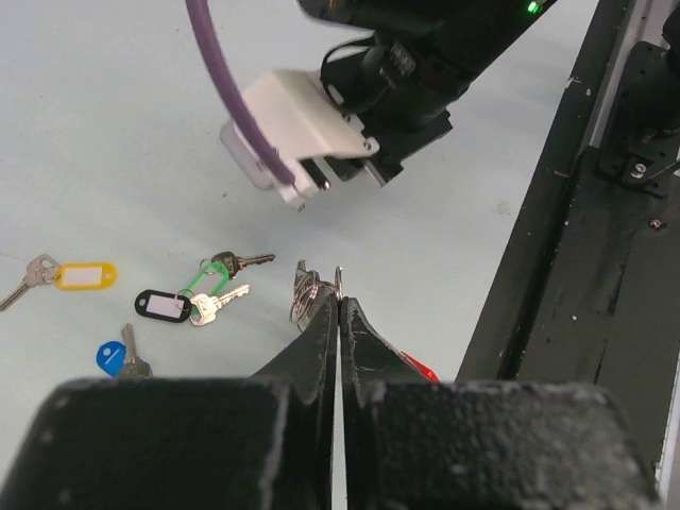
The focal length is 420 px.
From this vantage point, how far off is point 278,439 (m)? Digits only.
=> 0.036
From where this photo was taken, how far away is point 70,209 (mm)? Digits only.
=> 357
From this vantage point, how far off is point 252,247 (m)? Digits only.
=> 0.357
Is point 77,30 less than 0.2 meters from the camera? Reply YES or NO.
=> NO
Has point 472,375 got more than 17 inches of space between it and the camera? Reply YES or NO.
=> NO
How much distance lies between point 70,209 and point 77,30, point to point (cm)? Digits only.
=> 21.6
